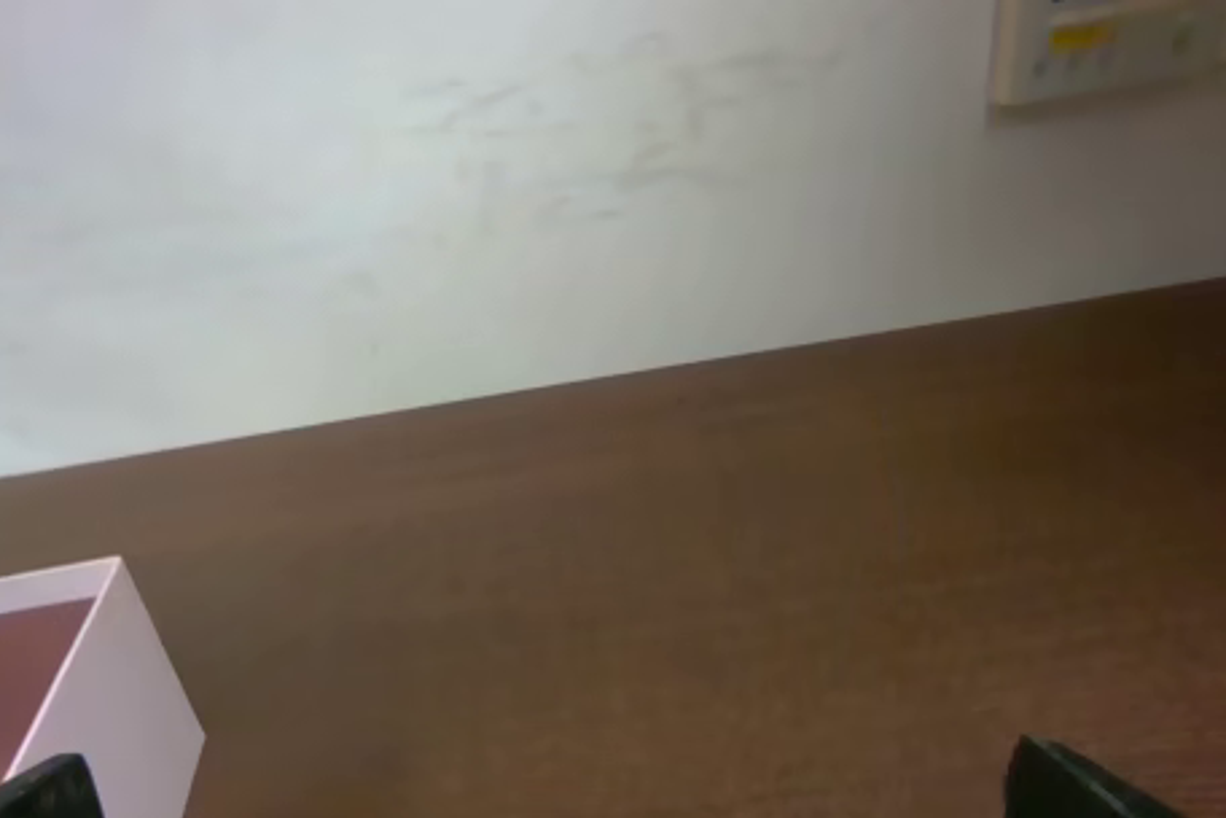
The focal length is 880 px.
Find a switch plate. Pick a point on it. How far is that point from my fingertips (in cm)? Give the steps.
Where the fingertips would meet: pixel (517, 801), depth ≈ 9.5 cm
Switch plate: pixel (1079, 44), depth ≈ 53.1 cm
Forward = object depth − fingertip depth = 53.1 − 9.5 = 43.6 cm
Right of the fingertips ≈ 34.5 cm
Down from the fingertips ≈ -30.3 cm
Distance = √(forward² + right² + down²) = √(43.6² + 34.5² + (-30.3)²) = 63.3 cm
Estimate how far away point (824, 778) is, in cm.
29.8
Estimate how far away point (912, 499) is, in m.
0.43
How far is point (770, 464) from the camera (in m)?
0.48
